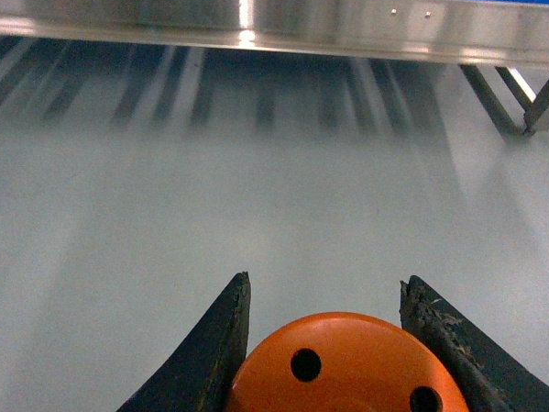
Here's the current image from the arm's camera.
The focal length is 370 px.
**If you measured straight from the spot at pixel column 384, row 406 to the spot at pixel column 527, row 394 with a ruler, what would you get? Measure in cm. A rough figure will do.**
2 centimetres

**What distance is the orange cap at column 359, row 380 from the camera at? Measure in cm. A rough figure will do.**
6 centimetres

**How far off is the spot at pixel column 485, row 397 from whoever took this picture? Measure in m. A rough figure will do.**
0.06 metres

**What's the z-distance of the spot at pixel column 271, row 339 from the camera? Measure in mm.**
72 millimetres

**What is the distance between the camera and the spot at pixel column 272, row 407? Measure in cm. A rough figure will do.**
6 centimetres

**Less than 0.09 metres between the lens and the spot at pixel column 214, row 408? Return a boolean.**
true

